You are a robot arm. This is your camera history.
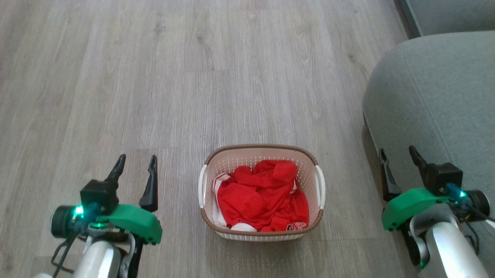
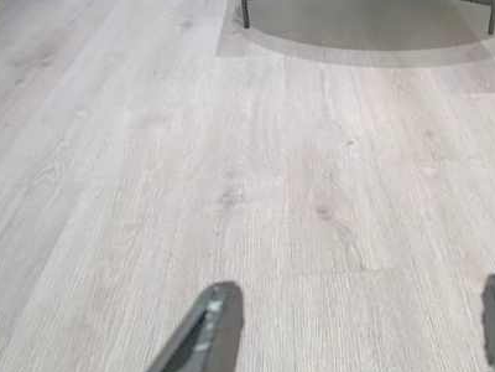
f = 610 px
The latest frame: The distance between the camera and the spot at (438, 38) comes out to 5.5 ft.
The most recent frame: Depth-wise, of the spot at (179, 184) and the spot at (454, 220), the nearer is the spot at (454, 220).
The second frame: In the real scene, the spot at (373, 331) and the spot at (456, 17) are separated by 4.5 ft, point to point.
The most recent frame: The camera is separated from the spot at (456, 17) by 6.0 ft.
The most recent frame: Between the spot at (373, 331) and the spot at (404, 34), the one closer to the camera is the spot at (373, 331).
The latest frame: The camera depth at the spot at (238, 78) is 5.1 ft.
